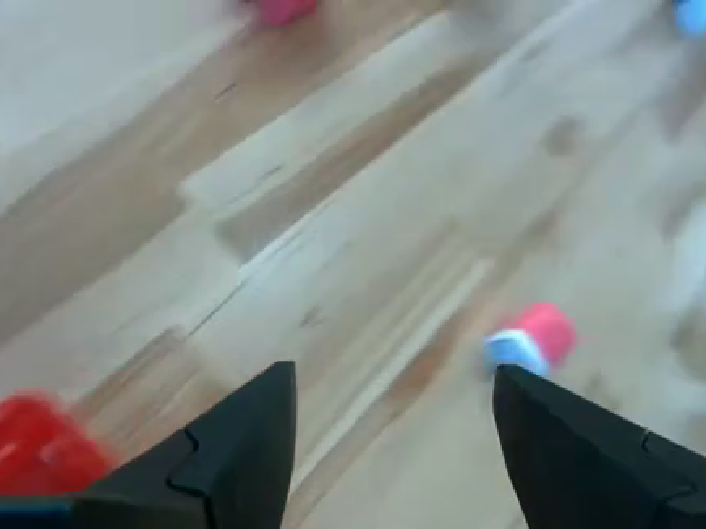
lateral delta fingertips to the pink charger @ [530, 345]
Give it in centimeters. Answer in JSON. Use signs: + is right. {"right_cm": 8.2}
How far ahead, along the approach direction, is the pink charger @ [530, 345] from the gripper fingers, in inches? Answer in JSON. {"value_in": 5.6}
